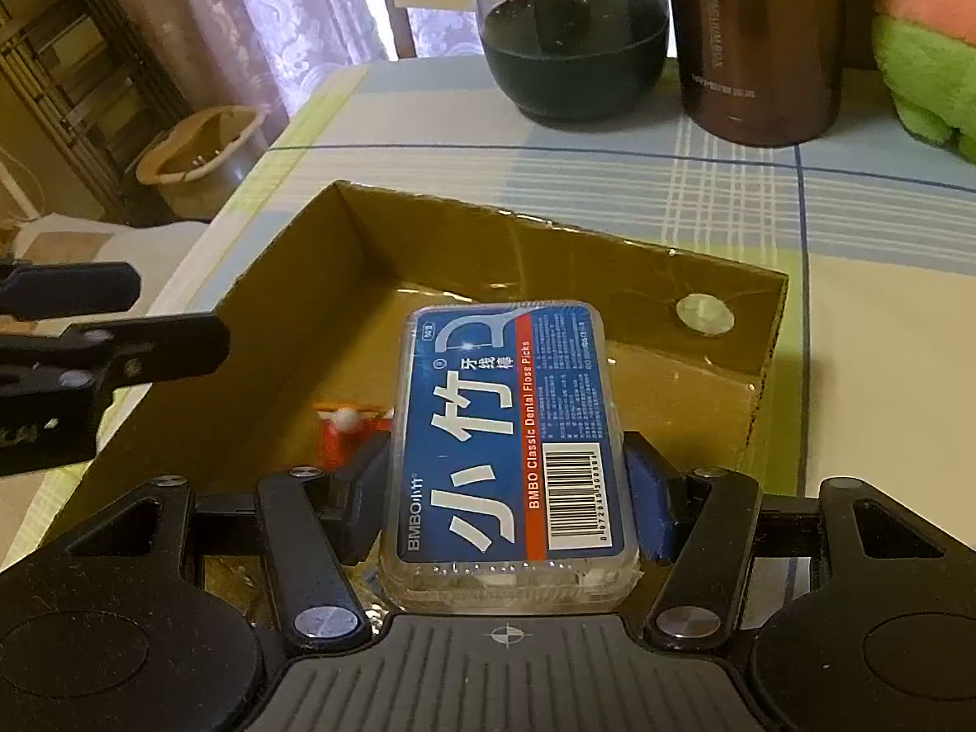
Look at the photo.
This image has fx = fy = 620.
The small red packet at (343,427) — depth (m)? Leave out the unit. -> 0.232
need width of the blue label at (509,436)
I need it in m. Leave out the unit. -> 0.042
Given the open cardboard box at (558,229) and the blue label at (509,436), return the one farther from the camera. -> open cardboard box
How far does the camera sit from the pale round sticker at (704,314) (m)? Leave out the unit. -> 0.237
